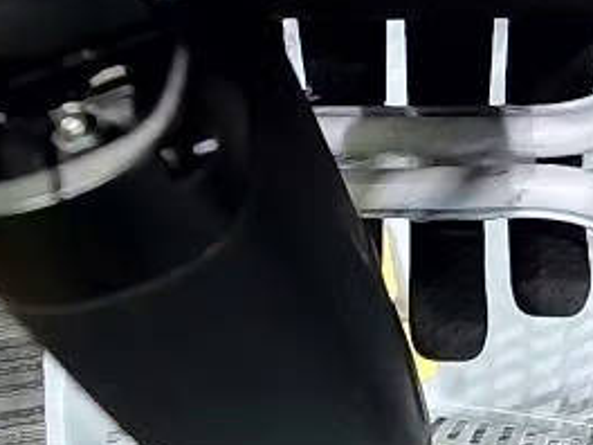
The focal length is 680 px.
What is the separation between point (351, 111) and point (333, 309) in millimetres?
37

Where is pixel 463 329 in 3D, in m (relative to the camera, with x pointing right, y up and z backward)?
(0.034, -0.022, -0.133)

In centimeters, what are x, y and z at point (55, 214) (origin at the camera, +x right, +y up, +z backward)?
(-2.0, 0.1, -6.0)

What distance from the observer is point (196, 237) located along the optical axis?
6.3cm

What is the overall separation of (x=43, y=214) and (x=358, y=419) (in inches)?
1.84

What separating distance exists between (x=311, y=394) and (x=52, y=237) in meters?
0.035

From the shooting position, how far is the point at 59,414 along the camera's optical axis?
346mm

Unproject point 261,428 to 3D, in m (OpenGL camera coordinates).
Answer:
(-0.004, -0.024, -0.082)

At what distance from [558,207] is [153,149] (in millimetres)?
65

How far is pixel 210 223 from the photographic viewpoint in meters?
0.063

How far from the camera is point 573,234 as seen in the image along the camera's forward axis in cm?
11.0

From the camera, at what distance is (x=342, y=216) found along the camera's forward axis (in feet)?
0.249

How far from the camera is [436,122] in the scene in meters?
0.099

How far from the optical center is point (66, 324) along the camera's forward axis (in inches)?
2.74

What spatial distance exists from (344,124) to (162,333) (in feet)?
0.148

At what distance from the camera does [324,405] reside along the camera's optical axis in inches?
3.24

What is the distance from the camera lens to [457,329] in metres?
0.133

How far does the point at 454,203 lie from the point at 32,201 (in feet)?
0.193
